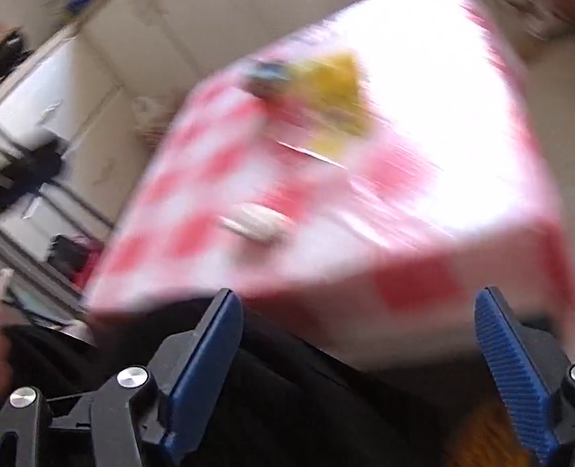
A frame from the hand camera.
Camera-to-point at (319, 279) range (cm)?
27.3cm
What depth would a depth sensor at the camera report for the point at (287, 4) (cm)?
125.6cm
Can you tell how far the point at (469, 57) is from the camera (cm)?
33.4cm
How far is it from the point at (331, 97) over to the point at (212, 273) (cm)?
20.0cm
